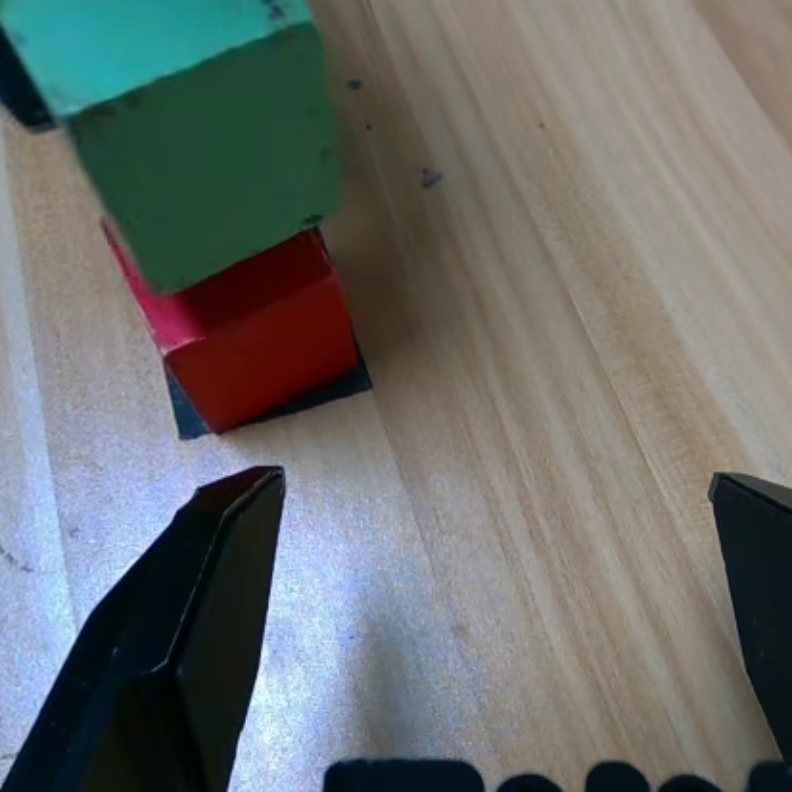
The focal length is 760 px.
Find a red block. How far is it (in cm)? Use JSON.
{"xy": [254, 334], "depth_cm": 15.7}
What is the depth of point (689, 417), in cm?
18.6
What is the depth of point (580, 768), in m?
0.156
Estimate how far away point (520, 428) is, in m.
0.185
